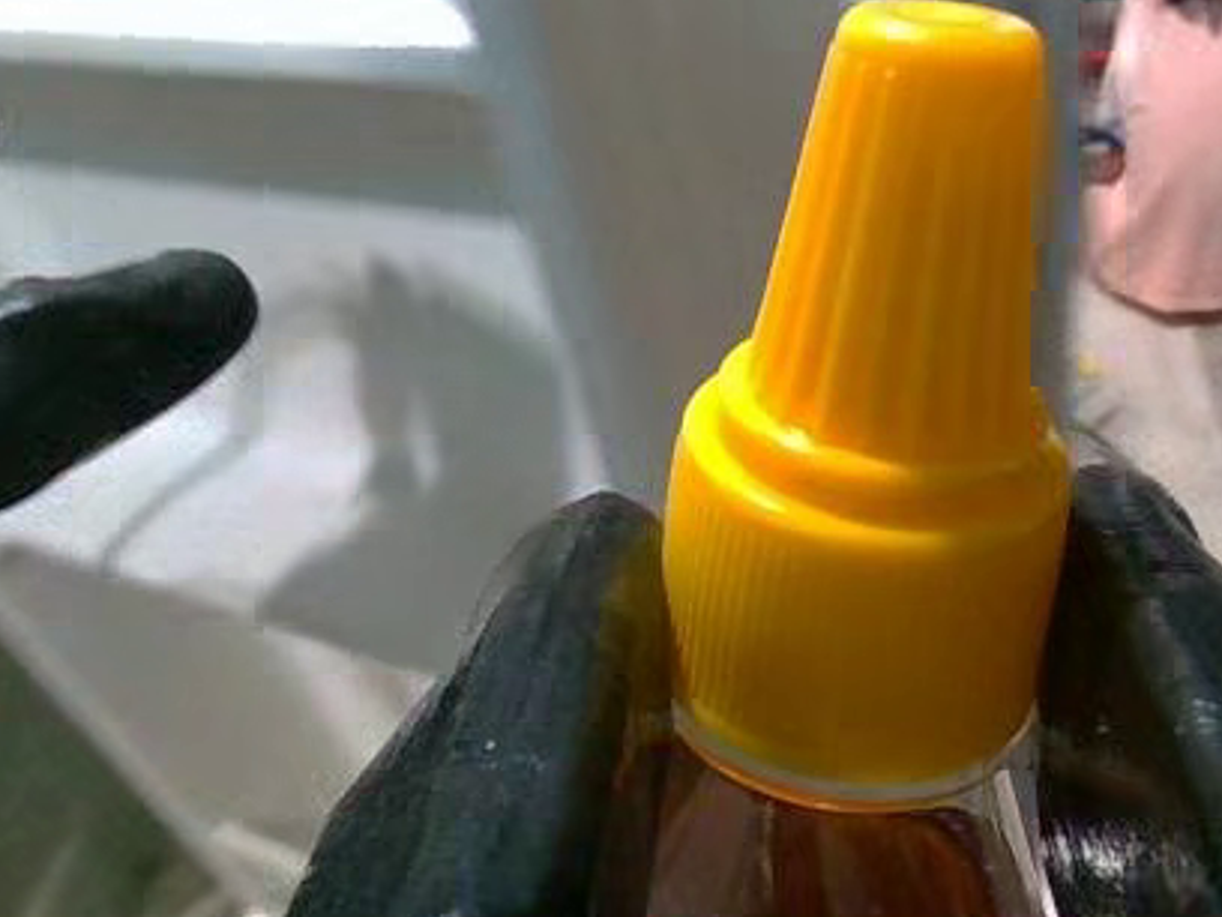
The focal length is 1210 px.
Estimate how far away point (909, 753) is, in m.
0.08
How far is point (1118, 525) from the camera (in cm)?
8.3
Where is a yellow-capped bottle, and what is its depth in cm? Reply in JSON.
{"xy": [867, 510], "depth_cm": 7.2}
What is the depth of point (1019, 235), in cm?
7.0
